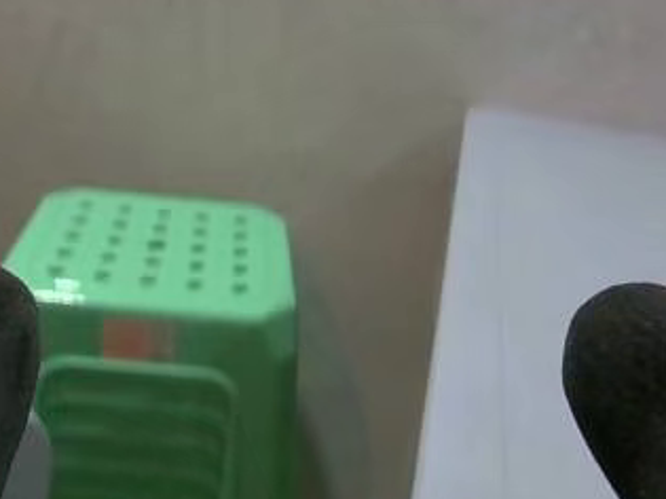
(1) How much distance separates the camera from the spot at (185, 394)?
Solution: 0.725 meters
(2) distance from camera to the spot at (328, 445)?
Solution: 1.058 meters
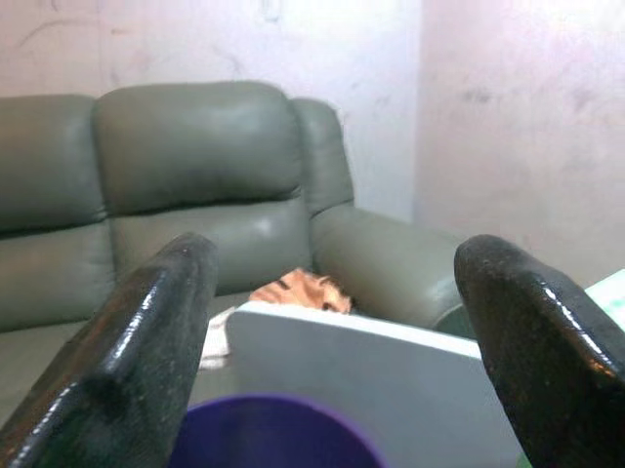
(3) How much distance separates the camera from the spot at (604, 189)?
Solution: 0.819 meters
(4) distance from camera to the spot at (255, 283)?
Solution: 1.016 meters
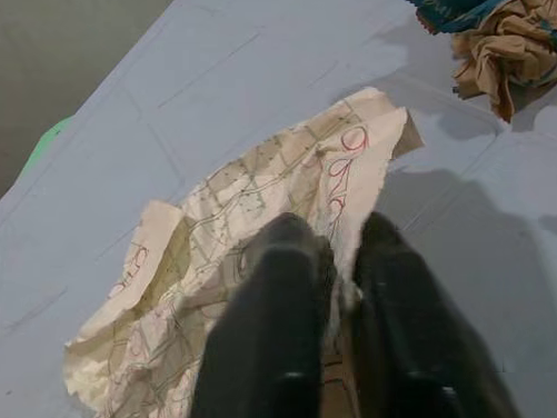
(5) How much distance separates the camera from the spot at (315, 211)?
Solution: 0.120 meters
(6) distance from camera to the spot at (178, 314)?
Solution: 0.121 meters
